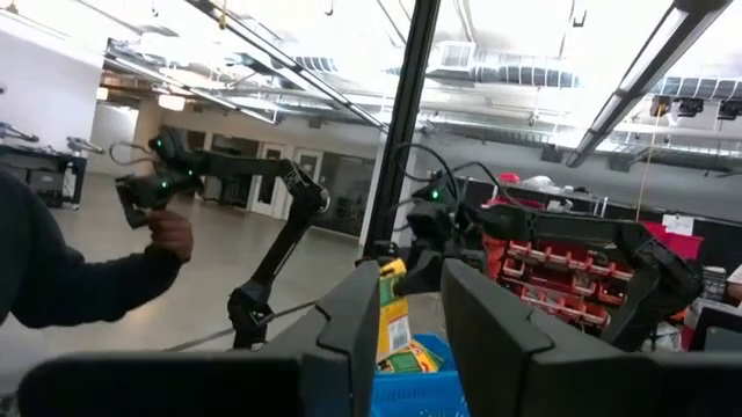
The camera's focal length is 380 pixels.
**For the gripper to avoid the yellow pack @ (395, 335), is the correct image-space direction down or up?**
Up.

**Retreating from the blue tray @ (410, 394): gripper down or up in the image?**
Up.

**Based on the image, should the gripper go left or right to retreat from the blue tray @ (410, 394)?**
Left.

